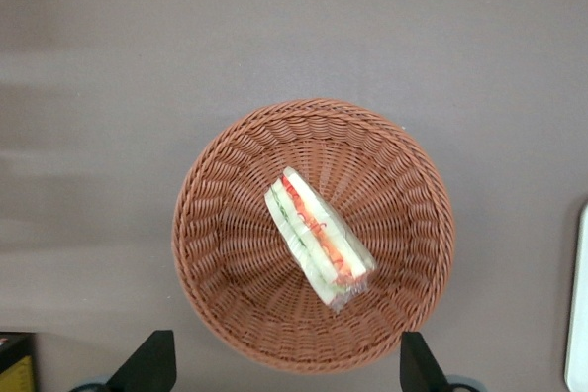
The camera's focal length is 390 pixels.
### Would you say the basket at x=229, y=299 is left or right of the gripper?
Left

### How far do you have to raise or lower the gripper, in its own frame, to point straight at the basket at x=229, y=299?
3.6 inches down

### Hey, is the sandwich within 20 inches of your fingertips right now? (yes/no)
Yes

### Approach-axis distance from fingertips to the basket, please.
10.5 inches

